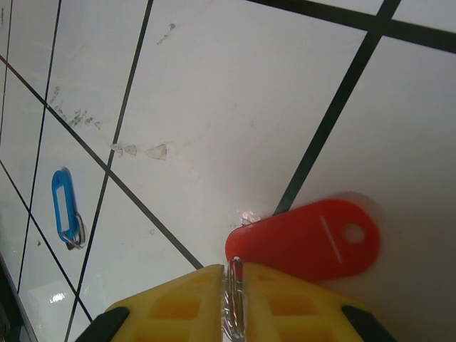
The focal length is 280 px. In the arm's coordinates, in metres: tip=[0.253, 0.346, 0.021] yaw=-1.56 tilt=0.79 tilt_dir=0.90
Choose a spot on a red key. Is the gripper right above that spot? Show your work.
Red key: at (303, 239)
Spot straight below the gripper: (240, 274)
Offset right in the picture ≈ 0.020 m
Offset up in the picture ≈ 0.015 m
Picture right, in the arm's axes = (cos(yaw), sin(yaw)) = (cos(-1.56), sin(-1.56)) = (0.011, -1.000)
Picture up, in the arm's axes = (-sin(yaw), cos(yaw)) = (1.000, 0.011)
Move = offset right * picture right + offset up * picture up = 0.020 * (0.011, -1.000) + 0.015 * (1.000, 0.011) = (0.015, -0.020) m
Goal = tip + move = (0.253, 0.346) + (0.015, -0.020) = (0.268, 0.326) m
Length of the move = sqrt(0.015^2 + (-0.020)^2) = 0.025 m
Lined up (within 0.02 m)? 0.025 >= 0.02, so no
